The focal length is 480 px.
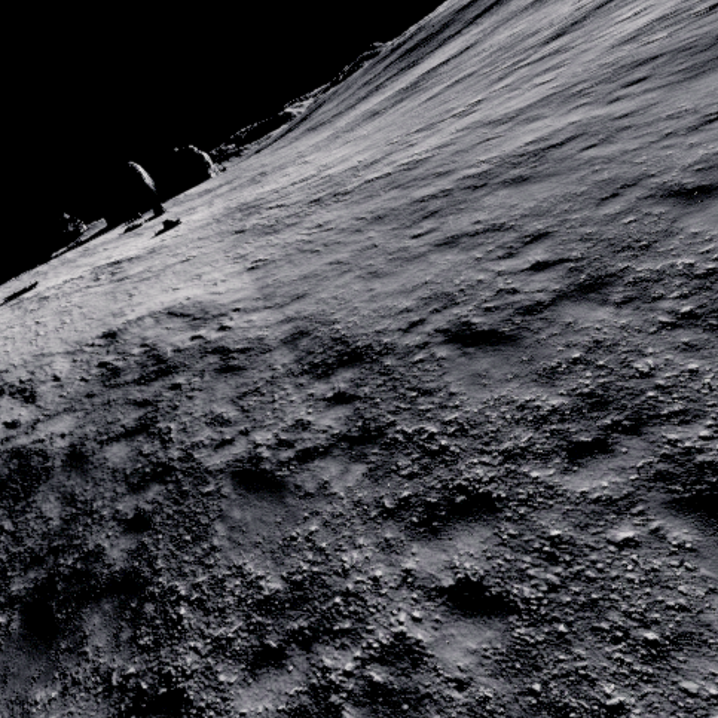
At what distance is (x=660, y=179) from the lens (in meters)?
8.91

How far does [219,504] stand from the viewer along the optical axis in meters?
7.27

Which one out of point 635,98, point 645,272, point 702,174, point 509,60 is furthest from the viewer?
point 509,60

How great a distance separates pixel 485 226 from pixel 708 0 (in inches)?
486

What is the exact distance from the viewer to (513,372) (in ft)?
22.3

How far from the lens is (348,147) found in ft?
102

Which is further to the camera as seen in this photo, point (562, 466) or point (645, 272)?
point (645, 272)

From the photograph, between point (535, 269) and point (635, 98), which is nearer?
point (535, 269)

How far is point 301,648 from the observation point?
4.94 metres

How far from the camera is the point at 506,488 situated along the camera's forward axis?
5401 mm

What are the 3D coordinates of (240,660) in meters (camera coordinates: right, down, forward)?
(-1.35, 3.39, 5.11)

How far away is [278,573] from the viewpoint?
5.84 m

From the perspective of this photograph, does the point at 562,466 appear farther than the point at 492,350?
No

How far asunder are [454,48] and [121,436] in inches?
2107

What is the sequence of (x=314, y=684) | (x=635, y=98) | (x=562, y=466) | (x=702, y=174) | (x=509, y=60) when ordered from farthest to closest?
(x=509, y=60), (x=635, y=98), (x=702, y=174), (x=562, y=466), (x=314, y=684)

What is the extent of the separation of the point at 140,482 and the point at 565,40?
25.3 m

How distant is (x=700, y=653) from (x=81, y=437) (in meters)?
12.0

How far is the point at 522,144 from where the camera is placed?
1379 cm

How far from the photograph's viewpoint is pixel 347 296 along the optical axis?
11198mm

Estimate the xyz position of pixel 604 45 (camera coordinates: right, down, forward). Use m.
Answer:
(8.55, -11.08, 18.24)

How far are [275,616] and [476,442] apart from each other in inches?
126

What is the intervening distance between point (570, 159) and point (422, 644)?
1077 cm

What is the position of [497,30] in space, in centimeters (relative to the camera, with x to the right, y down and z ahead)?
(1122, -2729, 4199)
